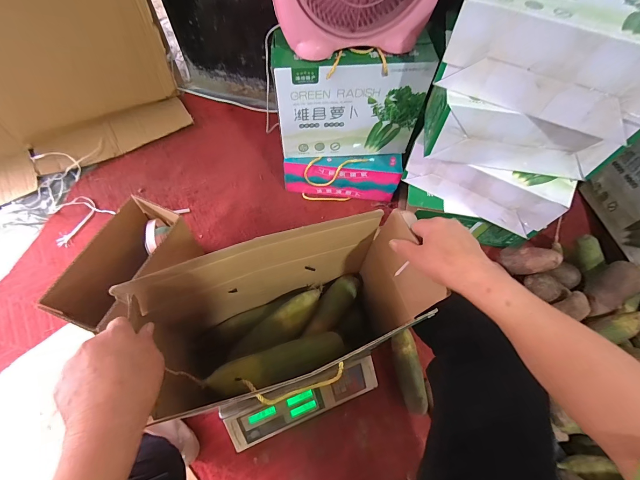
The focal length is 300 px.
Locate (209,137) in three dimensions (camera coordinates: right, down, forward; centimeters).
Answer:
(-39.1, -36.3, 107.2)

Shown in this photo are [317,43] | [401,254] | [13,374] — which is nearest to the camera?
[401,254]

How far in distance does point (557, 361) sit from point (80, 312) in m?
0.774

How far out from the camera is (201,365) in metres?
0.527

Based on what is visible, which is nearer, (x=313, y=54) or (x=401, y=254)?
(x=401, y=254)

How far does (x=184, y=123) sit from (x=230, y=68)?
0.853 feet

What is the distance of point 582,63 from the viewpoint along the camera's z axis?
1.519ft

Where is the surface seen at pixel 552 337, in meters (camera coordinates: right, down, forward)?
(0.213, 0.090, 0.278)

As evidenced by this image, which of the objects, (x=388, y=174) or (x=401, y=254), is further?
(x=388, y=174)

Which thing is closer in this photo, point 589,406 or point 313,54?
point 589,406

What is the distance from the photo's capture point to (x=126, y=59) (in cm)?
102.2

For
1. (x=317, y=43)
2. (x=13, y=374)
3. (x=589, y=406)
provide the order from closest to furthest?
(x=589, y=406), (x=317, y=43), (x=13, y=374)

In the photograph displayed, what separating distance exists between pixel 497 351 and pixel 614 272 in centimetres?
60.4

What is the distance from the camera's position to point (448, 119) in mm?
595

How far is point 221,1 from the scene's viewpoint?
2.951 feet

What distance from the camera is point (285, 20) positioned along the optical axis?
58.6 cm

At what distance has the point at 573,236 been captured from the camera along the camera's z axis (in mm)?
990

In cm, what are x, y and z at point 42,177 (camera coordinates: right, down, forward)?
(-86.9, -19.6, 94.6)

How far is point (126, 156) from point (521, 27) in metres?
1.097

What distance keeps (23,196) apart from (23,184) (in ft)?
0.147

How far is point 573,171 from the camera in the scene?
66.6 centimetres

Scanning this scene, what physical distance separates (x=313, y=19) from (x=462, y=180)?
478 mm

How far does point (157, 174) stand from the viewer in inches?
38.73
